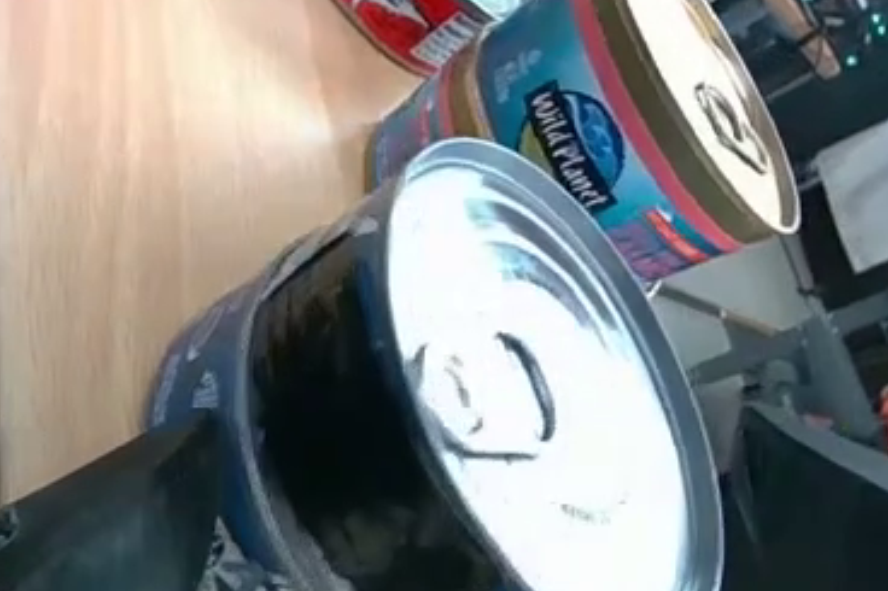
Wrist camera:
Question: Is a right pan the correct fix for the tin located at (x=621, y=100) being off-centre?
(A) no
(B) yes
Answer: (B)

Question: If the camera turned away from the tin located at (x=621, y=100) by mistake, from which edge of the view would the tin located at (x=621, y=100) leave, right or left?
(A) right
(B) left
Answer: (A)

